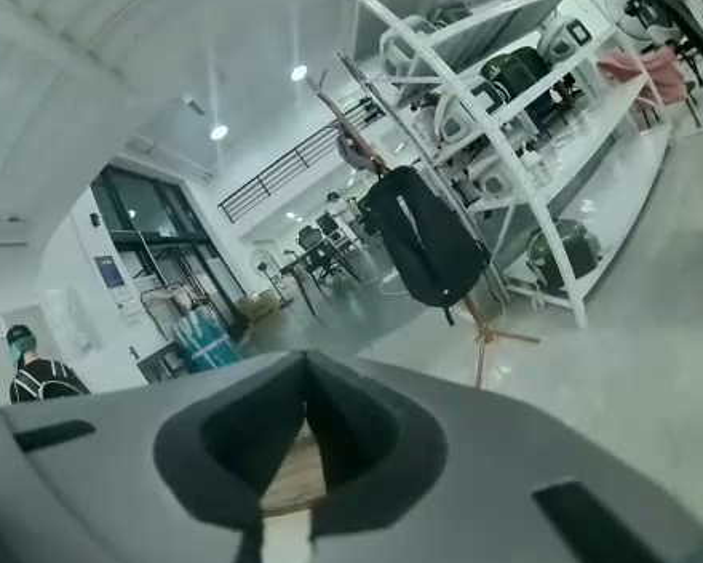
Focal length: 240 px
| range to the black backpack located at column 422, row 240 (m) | 0.92 |
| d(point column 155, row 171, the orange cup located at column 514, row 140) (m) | not in frame |
